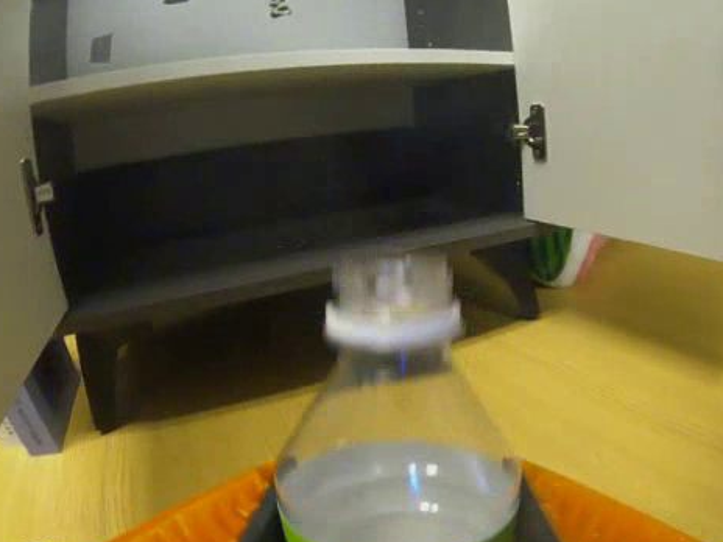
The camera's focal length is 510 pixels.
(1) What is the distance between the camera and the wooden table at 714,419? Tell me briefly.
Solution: Somewhere near 0.305 meters.
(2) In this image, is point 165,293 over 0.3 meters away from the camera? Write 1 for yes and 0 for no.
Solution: 1
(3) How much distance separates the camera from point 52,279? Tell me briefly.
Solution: Depth: 0.322 meters.
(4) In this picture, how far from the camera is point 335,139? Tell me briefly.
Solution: Depth: 0.628 meters.
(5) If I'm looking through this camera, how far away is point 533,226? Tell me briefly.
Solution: Somewhere near 0.455 meters.
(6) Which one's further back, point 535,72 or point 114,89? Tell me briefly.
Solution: The farther one is point 535,72.
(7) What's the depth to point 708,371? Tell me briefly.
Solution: 0.363 meters.
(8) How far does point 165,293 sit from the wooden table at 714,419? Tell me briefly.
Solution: Close to 0.462 meters.
